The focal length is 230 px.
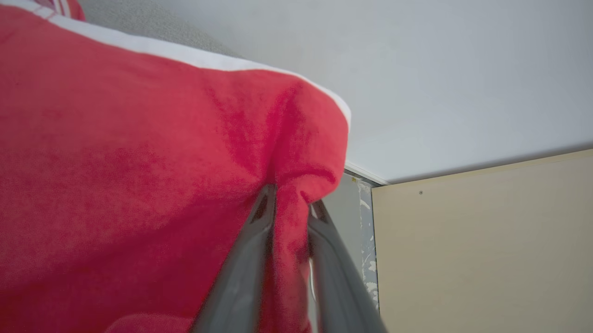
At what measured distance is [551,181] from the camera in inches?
17.68

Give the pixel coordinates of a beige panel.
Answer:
(486,254)
